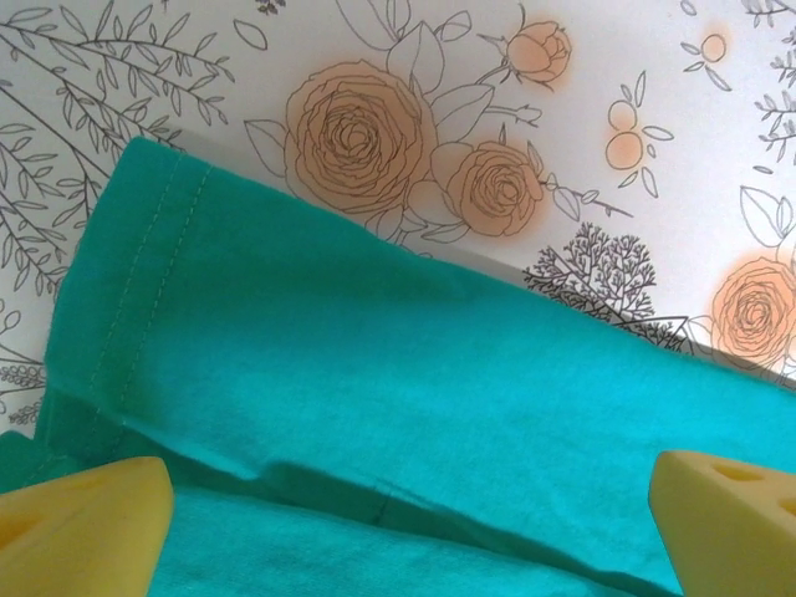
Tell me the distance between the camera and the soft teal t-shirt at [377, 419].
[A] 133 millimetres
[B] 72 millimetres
A
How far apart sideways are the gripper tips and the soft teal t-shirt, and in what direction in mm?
Left: 9 millimetres
